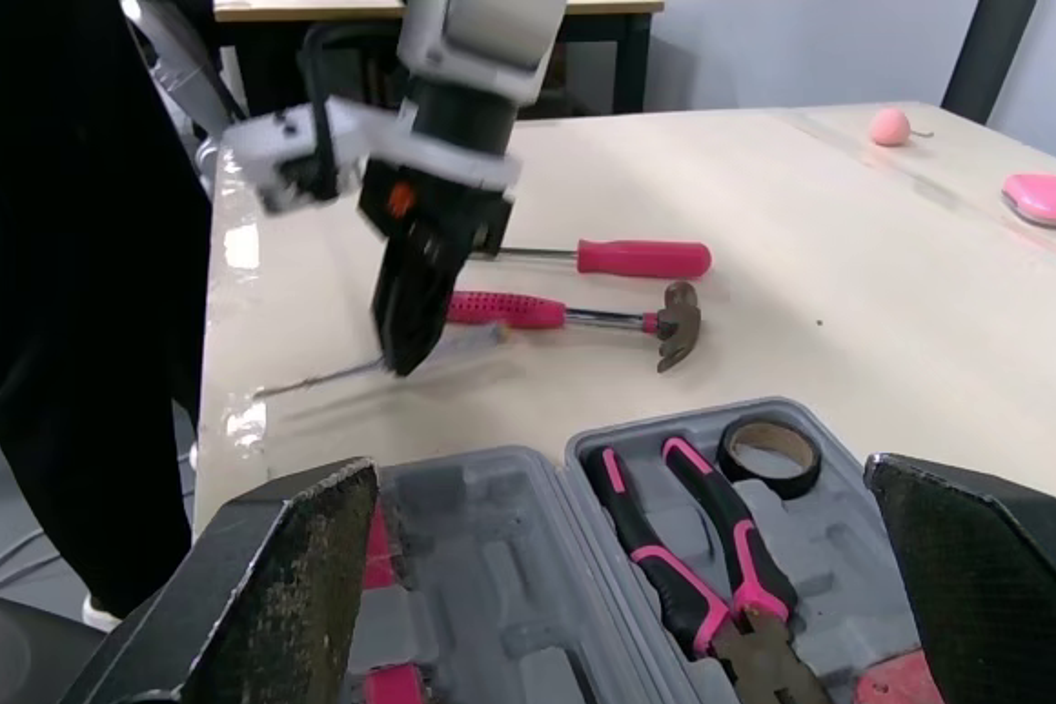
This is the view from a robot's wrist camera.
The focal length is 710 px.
- Ignore everything else; how wide is the tape roll?
(A) 3.0 centimeters (B) 6.2 centimeters (C) 2.0 centimeters (D) 4.3 centimeters
- D
- How far from the hammer seen at (674, 326) is the pink screwdriver seen at (647, 259)?
(A) 15.0 centimeters (B) 7.9 centimeters
- B
- Need the farther of the tape roll and the pink screwdriver seen at (647, 259) from the camera.
(A) the tape roll (B) the pink screwdriver
- B
